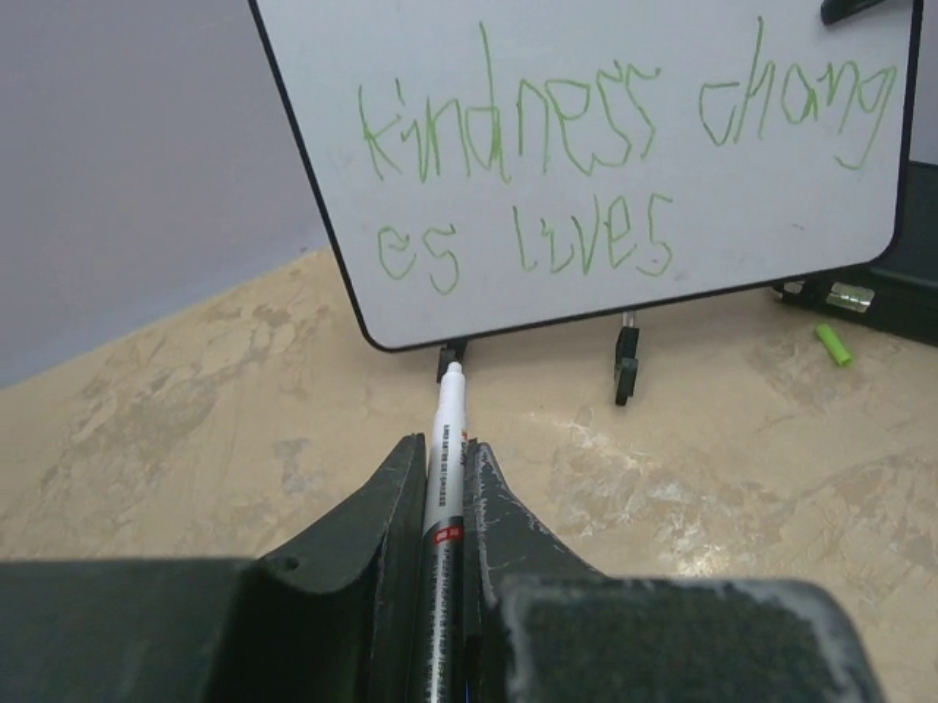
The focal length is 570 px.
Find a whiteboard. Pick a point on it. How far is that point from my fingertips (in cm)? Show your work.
Where the fingertips would meet: at (446, 450), depth ≈ 14.8 cm
Whiteboard: at (525, 161), depth ≈ 40.0 cm
Ahead = object depth − fingertip depth = 40.0 − 14.8 = 25.2 cm
Right of the fingertips ≈ 4.1 cm
Down from the fingertips ≈ -16.1 cm
Total distance = √(ahead² + right² + down²) = √(25.2² + 4.1² + (-16.1)²) = 30.2 cm
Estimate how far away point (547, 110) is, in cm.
38.3
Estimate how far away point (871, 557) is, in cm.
37.4
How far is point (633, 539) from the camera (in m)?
0.397
